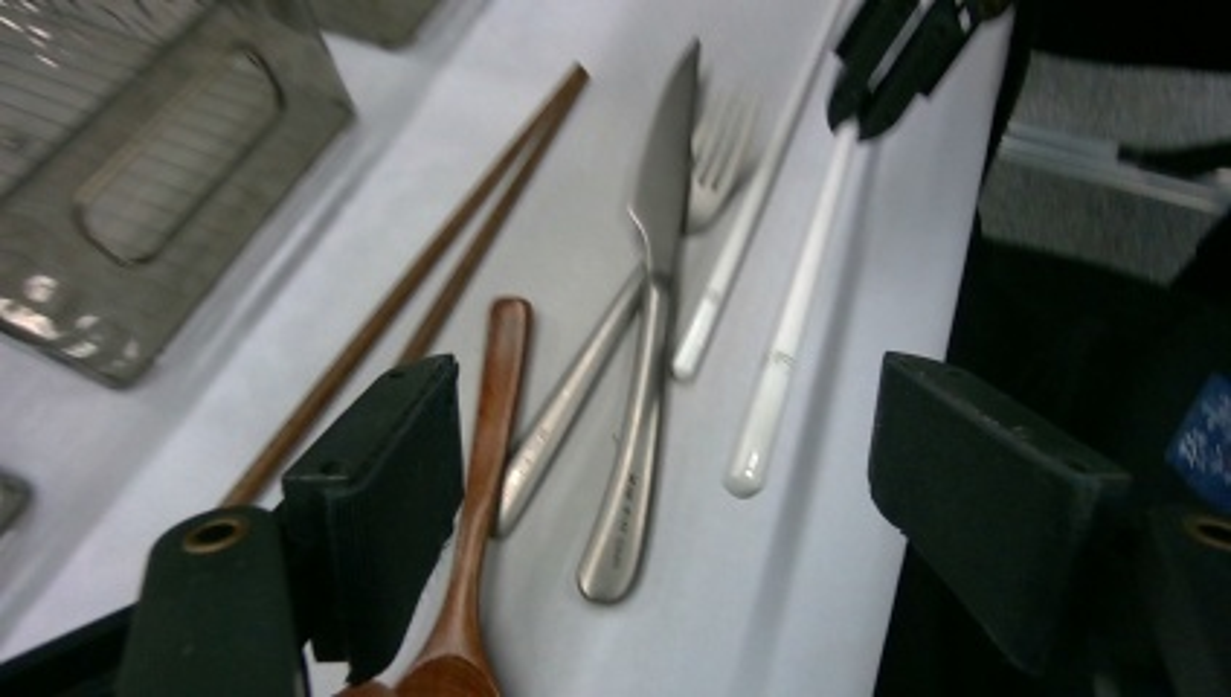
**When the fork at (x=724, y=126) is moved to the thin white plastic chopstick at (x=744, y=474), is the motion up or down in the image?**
down

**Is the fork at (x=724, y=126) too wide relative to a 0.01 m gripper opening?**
yes

